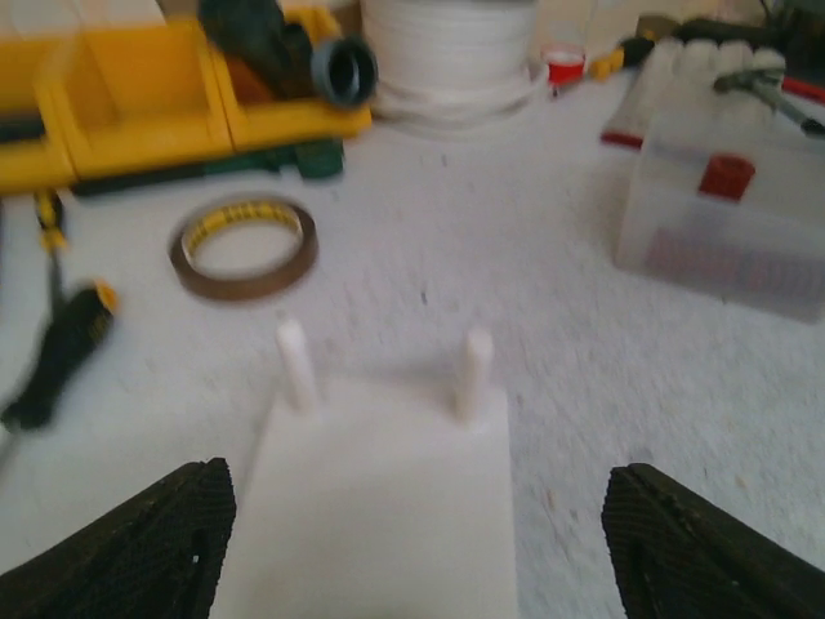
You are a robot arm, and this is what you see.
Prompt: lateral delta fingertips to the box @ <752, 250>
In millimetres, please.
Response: 194 right

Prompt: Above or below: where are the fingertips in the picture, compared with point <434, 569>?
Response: above

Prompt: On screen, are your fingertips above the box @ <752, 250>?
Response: no

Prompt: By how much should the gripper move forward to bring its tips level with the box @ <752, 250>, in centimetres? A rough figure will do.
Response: 21

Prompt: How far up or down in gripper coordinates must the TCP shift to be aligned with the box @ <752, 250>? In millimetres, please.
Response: 21 down

